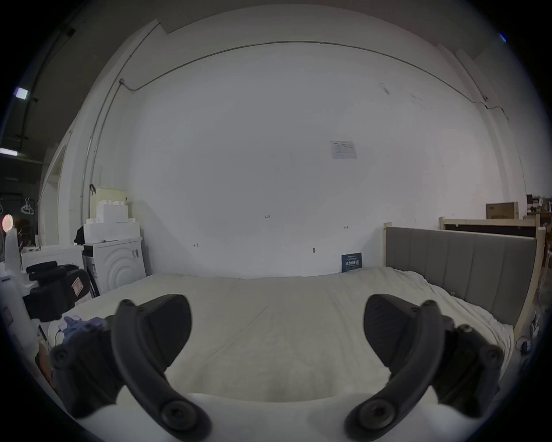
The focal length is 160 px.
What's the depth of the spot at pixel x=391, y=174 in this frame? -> about 1.17 meters
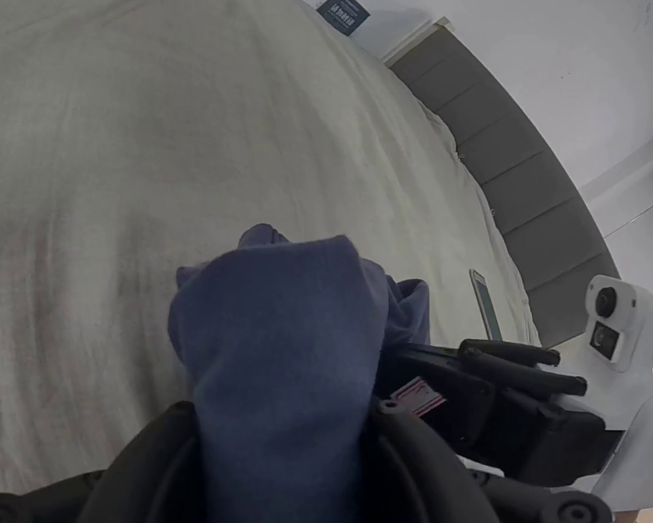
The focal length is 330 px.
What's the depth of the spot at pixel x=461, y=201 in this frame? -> about 0.72 meters
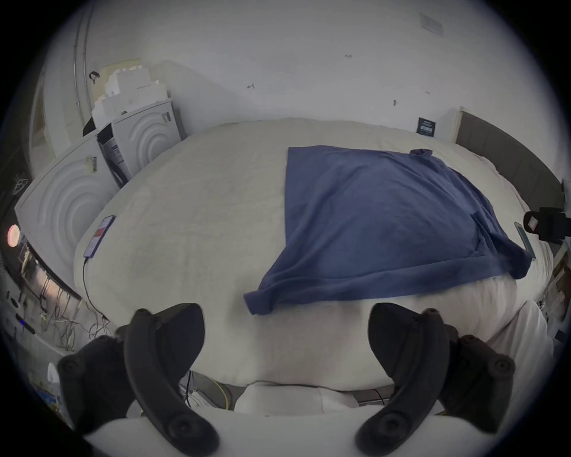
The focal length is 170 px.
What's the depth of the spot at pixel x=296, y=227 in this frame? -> about 0.26 meters
